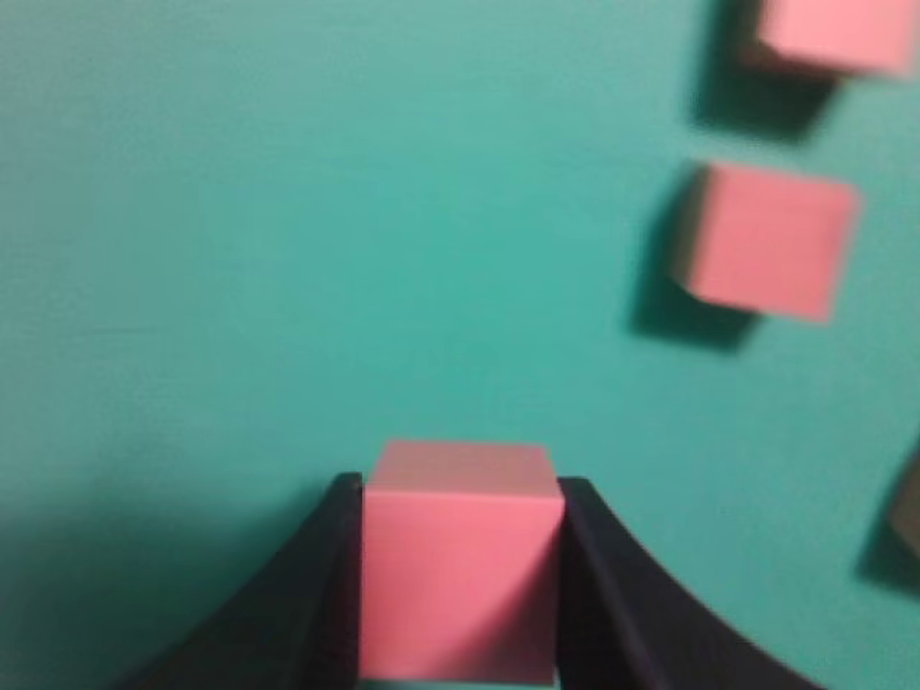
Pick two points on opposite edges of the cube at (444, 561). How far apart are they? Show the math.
Real size ≈ 2.9 cm
Edge pixels: (363, 559), (557, 565)
Size in the image = √((557 - 363)² + (565 - 559)²) = 194 px
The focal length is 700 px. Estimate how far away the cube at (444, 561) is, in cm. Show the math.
Distance from the camera = focal length × real size / size in the image = 700 × 2.9 / 194 = 10.5 cm
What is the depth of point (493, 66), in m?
0.195
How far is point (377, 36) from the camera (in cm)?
19.2
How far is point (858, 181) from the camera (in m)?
0.190
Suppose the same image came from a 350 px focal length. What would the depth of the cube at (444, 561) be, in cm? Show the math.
Distance from the camera = focal length × real size / size in the image = 350 × 2.9 / 194 = 5.2 cm
